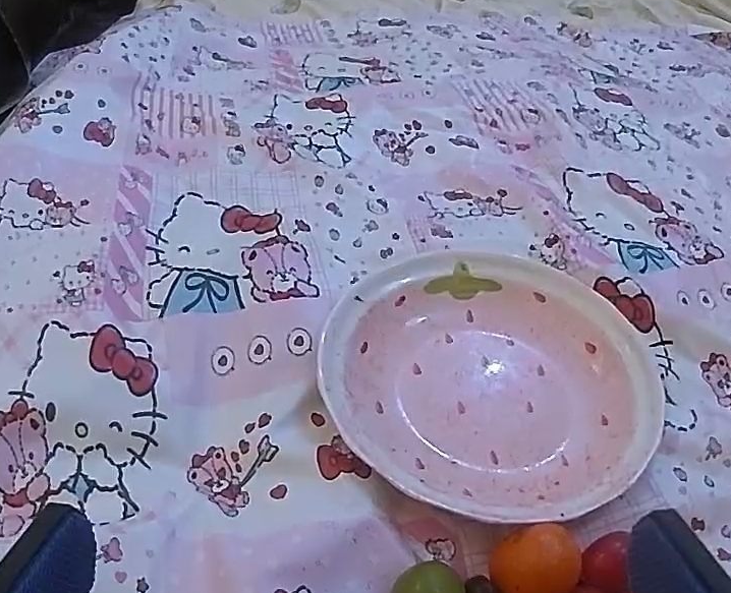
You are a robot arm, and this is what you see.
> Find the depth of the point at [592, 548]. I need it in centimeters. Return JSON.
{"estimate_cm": 26.7}
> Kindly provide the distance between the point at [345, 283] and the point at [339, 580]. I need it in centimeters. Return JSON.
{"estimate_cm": 19.6}
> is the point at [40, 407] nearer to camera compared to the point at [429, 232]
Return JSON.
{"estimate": true}
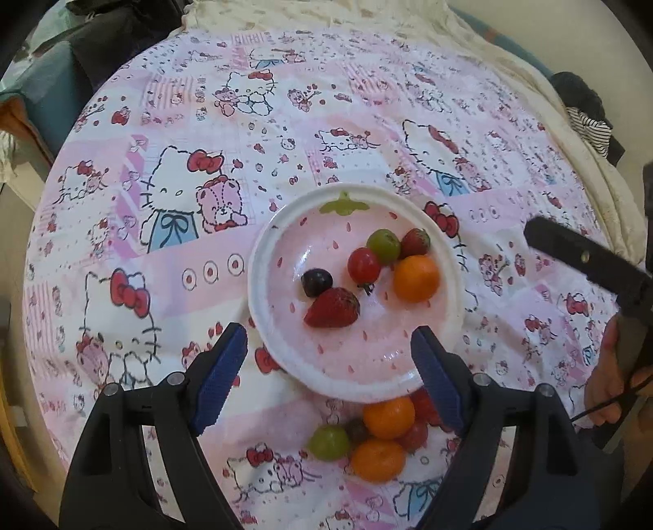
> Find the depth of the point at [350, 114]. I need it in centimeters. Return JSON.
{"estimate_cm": 30.9}
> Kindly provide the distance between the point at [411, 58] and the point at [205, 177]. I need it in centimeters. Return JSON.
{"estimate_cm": 57.9}
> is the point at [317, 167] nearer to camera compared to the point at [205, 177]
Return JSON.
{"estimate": false}
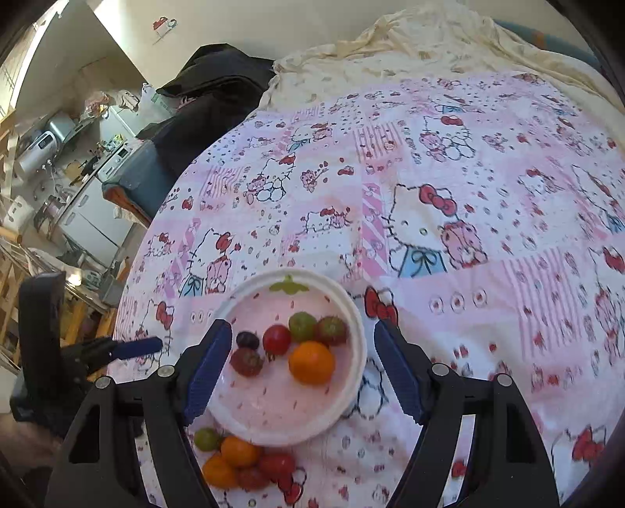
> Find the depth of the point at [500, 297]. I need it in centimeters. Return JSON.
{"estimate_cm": 16.4}
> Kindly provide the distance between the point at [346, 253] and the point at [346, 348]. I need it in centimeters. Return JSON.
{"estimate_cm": 10.7}
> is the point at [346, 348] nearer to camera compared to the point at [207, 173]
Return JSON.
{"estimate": true}
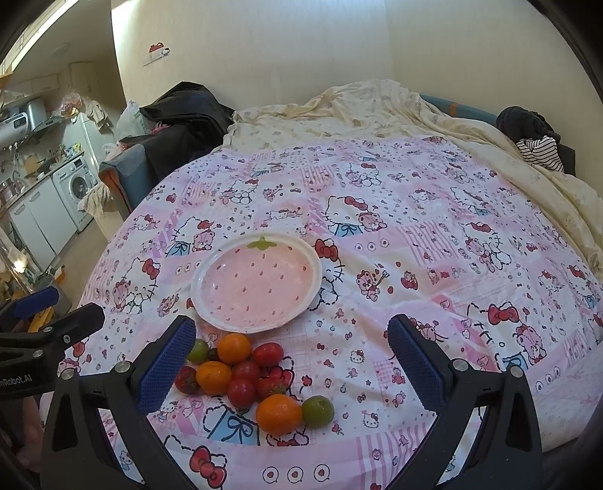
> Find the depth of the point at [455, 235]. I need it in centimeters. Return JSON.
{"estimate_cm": 34.2}
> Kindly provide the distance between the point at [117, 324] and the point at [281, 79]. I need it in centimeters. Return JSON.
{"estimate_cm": 164.0}
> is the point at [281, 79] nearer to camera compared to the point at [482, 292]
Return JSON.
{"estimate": false}
